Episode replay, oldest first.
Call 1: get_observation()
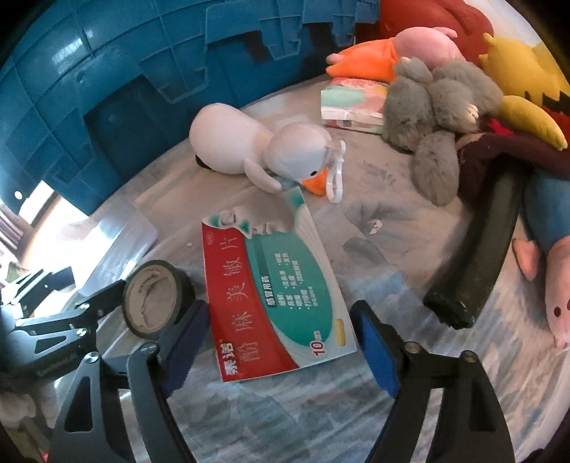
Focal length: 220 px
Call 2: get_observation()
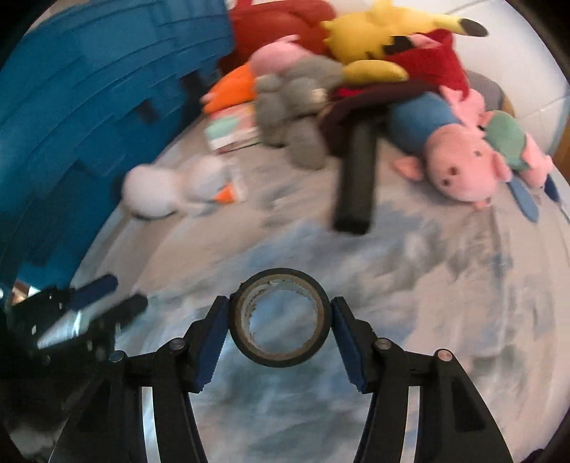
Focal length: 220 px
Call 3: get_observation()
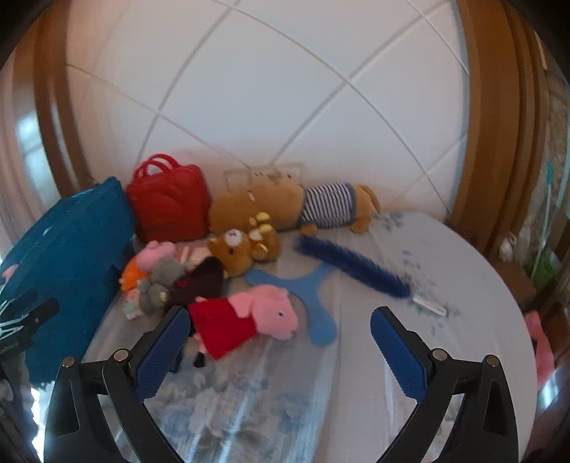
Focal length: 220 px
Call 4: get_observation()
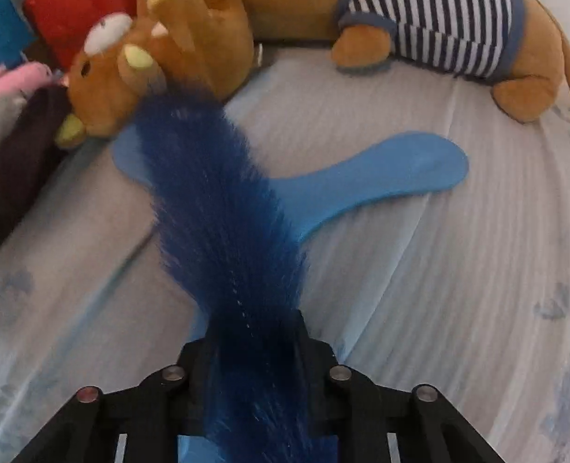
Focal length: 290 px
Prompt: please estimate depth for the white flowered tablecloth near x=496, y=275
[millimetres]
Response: 131 millimeters

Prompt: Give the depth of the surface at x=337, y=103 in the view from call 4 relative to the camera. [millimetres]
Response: 210 millimeters

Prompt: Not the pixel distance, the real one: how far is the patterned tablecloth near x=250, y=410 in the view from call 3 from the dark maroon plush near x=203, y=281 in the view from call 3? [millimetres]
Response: 280 millimeters

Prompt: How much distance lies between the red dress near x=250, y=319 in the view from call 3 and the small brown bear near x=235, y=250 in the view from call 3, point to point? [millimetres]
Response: 185 millimeters

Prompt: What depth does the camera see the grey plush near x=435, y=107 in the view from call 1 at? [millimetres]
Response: 125 millimeters

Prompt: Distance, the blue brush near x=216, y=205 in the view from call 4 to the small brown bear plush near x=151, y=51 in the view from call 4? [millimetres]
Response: 132 millimeters

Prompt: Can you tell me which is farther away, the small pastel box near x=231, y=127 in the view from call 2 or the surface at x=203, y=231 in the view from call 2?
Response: the small pastel box near x=231, y=127 in the view from call 2

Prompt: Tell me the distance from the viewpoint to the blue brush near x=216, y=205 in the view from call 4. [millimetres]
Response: 130 millimeters

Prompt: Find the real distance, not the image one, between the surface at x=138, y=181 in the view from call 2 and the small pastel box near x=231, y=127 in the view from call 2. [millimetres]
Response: 137 millimeters

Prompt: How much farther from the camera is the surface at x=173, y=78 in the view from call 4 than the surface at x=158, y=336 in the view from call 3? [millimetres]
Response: 94 millimeters

